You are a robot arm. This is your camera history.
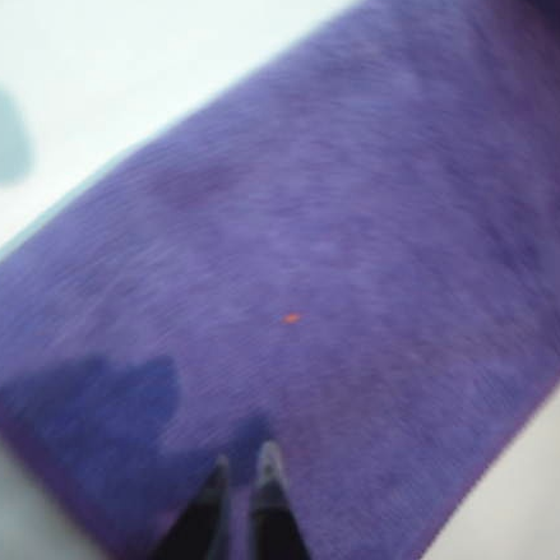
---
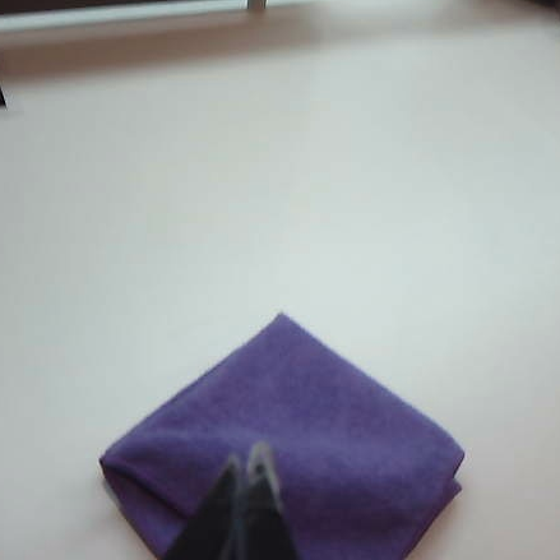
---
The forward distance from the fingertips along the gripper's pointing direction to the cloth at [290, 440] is 16.5cm.
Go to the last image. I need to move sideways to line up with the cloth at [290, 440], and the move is 0.2cm right.
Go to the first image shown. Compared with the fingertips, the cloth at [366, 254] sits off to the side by 2.9cm right.
